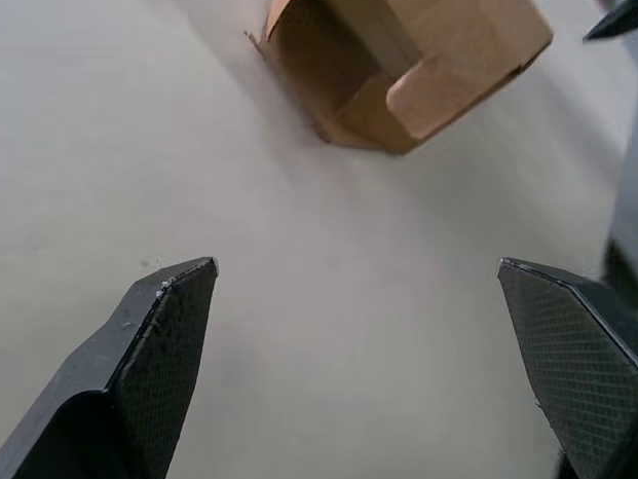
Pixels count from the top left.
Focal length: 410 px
1. Which has the lower depth value, the point at (411,44) or the point at (630,410)?
point at (630,410)
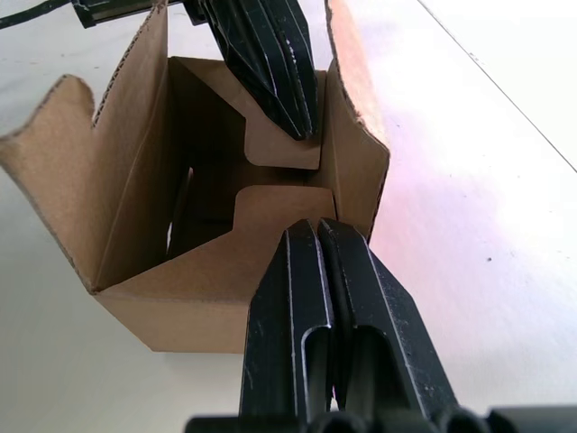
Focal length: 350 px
2. Which has the lower depth value, the point at (535,215) or the point at (50,147)?
point at (50,147)
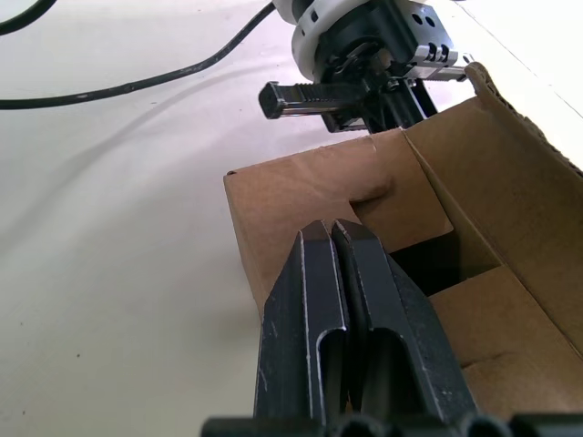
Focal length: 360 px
3. Which has the lower depth value, the point at (412,181) or the point at (372,261)?
point at (372,261)
